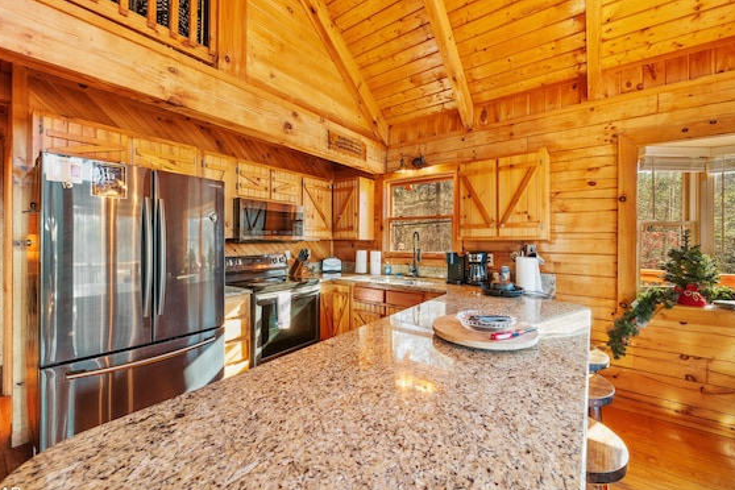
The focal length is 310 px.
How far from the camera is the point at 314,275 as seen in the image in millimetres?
3881

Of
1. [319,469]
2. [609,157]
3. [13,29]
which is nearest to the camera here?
[319,469]

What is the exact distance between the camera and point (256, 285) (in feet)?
9.85

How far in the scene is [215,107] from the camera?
2.20m

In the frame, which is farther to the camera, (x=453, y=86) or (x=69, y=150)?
(x=453, y=86)

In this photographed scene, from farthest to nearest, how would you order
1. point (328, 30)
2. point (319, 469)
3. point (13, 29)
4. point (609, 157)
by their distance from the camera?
1. point (328, 30)
2. point (609, 157)
3. point (13, 29)
4. point (319, 469)

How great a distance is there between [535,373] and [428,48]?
301cm

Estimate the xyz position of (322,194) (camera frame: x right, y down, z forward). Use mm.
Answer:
(-563, -650, 4000)

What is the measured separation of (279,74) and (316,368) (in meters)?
2.54

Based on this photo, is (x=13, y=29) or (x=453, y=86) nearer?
(x=13, y=29)

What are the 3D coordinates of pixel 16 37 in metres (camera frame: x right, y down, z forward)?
(-1.63, -0.97, 1.52)

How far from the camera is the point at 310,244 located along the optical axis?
4.22 m

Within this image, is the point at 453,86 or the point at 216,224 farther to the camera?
the point at 453,86

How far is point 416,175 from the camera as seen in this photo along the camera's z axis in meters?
3.76

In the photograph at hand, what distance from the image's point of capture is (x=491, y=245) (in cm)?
320

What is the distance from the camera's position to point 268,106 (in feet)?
8.36

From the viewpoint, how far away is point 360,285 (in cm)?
337

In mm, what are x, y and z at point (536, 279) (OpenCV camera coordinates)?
(1420, 289, 2542)

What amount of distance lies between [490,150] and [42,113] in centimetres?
357

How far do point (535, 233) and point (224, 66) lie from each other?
111 inches

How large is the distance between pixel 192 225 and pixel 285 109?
48.3 inches

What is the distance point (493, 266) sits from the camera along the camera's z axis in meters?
3.18

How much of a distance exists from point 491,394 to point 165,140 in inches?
116
